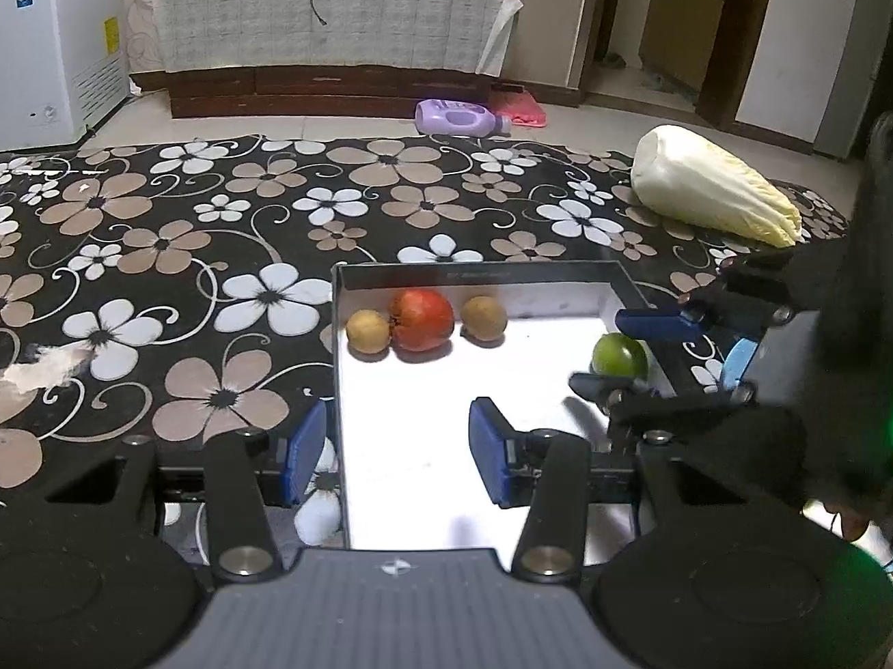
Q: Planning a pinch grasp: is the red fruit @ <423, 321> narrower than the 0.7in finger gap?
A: no
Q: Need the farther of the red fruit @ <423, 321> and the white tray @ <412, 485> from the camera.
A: the red fruit
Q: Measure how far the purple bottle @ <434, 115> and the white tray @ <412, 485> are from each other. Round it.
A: about 60in
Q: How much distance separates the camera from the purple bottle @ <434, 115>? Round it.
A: about 62in
